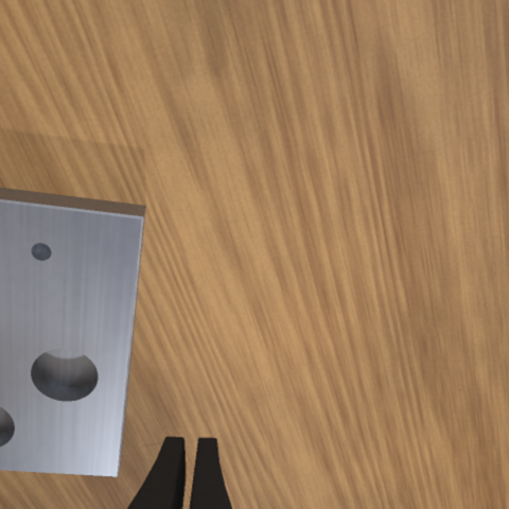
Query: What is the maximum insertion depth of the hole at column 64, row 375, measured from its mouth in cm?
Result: 0.6
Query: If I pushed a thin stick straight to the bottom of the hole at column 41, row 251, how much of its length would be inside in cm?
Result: 0.4
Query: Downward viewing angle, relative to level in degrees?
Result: 64
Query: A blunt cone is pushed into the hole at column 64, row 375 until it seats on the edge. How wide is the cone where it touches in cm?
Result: 1.9
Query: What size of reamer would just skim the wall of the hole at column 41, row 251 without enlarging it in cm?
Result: 0.5
